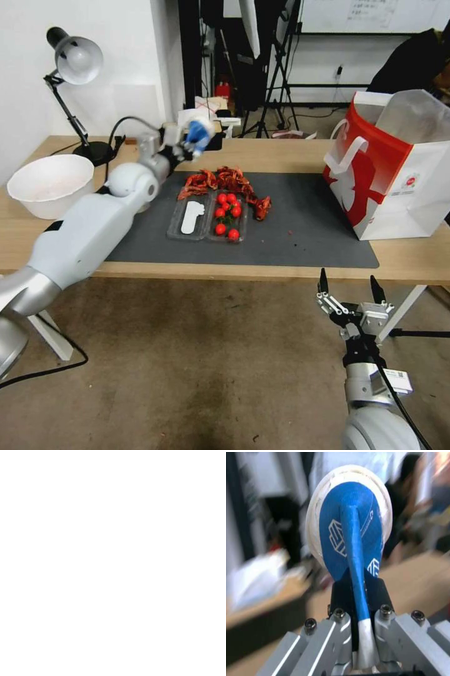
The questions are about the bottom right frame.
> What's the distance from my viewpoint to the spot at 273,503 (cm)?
Roughly 219.2 cm
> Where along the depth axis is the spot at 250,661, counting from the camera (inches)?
Roughly 13.4 in
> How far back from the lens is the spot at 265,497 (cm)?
Roughly 214.3 cm
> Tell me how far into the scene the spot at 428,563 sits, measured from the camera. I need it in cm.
Roughly 66.6 cm
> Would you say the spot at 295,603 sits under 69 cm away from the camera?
Yes
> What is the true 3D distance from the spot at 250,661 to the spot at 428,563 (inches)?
Roughly 27.8 in
